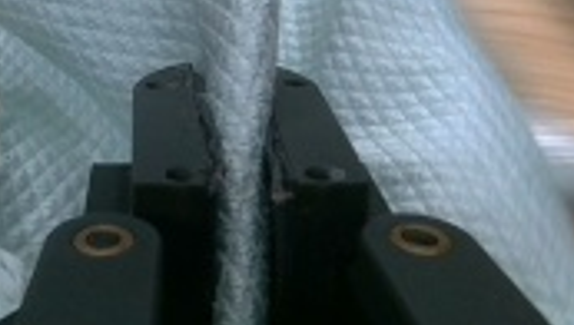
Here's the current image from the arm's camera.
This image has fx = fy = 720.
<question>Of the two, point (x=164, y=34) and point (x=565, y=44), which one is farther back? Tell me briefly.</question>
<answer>Farther: point (x=565, y=44)</answer>
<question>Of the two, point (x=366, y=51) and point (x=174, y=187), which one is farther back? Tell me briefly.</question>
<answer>Farther: point (x=366, y=51)</answer>
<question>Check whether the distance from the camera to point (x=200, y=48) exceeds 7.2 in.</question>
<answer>no</answer>
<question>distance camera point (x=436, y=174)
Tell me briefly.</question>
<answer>It's 4 in away.</answer>
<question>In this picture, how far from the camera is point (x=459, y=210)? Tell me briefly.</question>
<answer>Depth: 4 in.</answer>
